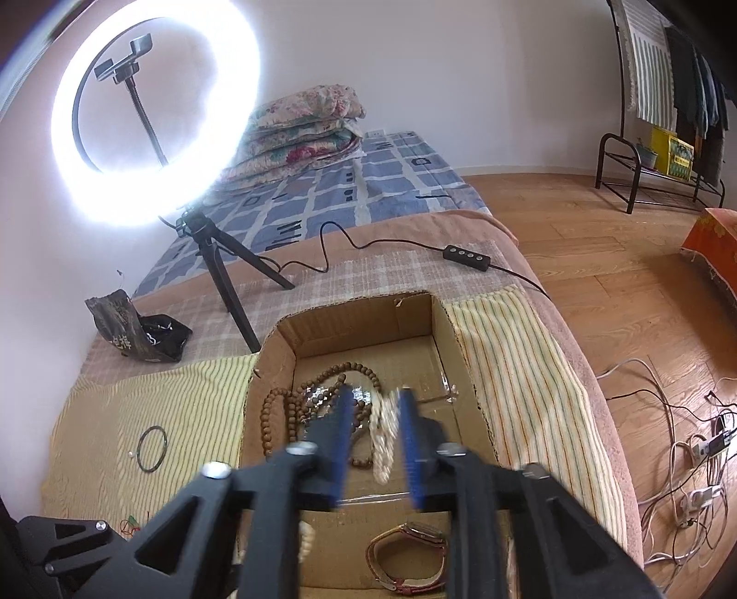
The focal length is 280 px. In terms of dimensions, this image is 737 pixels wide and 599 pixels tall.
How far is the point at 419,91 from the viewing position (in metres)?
1.077

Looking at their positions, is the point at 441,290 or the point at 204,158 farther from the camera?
the point at 441,290

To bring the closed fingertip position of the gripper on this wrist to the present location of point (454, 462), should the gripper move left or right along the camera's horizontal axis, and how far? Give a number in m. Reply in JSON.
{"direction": "right", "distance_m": 0.023}

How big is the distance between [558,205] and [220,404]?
4.790 feet

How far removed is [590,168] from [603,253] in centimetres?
104.5

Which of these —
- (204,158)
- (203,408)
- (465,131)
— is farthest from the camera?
(465,131)

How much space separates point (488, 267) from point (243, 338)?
13.86 inches

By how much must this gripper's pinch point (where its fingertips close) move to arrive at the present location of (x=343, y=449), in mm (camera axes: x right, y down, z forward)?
(-9, 3, -50)

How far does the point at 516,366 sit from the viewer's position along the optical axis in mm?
249

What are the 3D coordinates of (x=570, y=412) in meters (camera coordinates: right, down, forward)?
(0.182, 0.084, 0.201)

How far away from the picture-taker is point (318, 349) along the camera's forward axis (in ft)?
0.997

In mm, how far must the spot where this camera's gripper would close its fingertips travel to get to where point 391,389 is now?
137

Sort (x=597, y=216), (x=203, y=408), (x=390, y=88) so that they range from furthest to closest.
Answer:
1. (x=390, y=88)
2. (x=597, y=216)
3. (x=203, y=408)

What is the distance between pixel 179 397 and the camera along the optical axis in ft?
1.023

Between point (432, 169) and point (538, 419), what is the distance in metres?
0.740

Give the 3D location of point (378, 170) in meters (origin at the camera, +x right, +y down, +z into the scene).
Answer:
(0.025, -0.466, 0.794)

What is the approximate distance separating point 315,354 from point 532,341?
0.768ft

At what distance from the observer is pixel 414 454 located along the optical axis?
0.250ft

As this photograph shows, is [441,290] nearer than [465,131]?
Yes

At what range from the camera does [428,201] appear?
0.563 meters

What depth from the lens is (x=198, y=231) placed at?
0.278m

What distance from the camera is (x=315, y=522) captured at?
0.613 ft

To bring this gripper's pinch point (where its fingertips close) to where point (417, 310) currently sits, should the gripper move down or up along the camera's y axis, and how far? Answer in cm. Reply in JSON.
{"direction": "up", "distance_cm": 4.6}

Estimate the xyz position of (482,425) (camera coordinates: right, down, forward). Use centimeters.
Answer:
(7.5, 7.0, 17.1)

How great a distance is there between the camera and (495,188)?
1.249 meters

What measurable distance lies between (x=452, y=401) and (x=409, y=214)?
0.405 meters

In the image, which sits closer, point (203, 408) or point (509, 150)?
point (203, 408)
